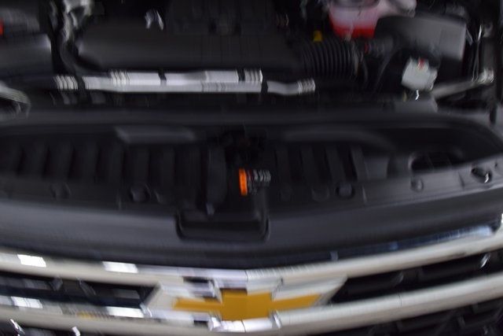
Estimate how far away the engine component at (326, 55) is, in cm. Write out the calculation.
Opposite edges: (299, 56), (363, 57)
Real span ≈ 14.8 cm
Span in the image = √((363 − 299)² + (57 − 56)²) = 64 px
Focal length ≈ 500 px
Depth = focal length × real span ÷ span in the image = 500 × 14.8 ÷ 64 = 115.6 cm
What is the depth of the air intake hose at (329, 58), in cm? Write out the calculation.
Opposite edges: (298, 56), (362, 58)
Real span ≈ 14.8 cm
Span in the image = √((362 − 298)² + (58 − 56)²) = 64 px
Depth = focal length × real span ÷ span in the image = 500 × 14.8 ÷ 64 = 115.6 cm
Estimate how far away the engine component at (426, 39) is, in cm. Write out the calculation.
Opposite edges: (375, 35), (466, 35)
Real span ≈ 22.8 cm
Span in the image = 466 − 375 = 91 px
Depth = focal length × real span ÷ span in the image = 500 × 22.8 ÷ 91 = 125.3 cm
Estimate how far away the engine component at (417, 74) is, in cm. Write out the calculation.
Opposite edges: (401, 74), (437, 74)
Real span ≈ 8.0 cm
Span in the image = 437 − 401 = 36 px
Depth = focal length × real span ÷ span in the image = 500 × 8.0 ÷ 36 = 111.1 cm
